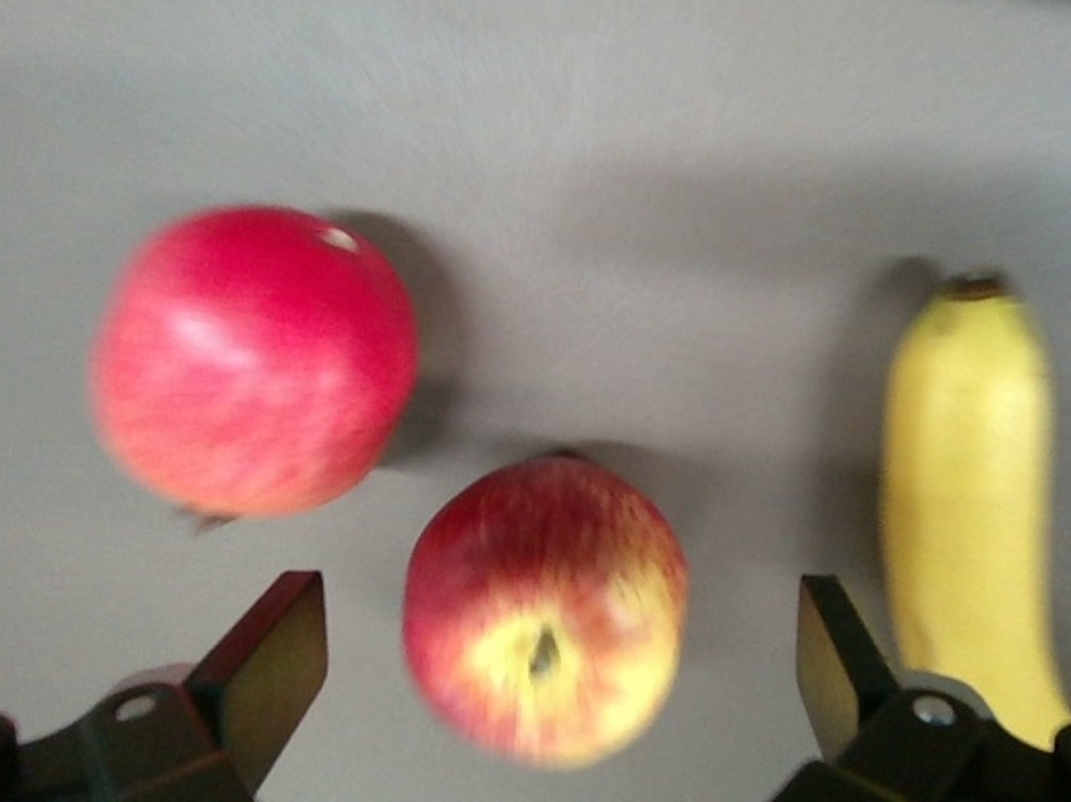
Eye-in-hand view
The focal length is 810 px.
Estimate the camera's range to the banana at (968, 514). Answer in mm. 196
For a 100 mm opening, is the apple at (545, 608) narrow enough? Yes
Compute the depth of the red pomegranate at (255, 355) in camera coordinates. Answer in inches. 7
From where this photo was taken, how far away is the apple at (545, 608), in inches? 7
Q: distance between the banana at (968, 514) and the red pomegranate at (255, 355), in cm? 17
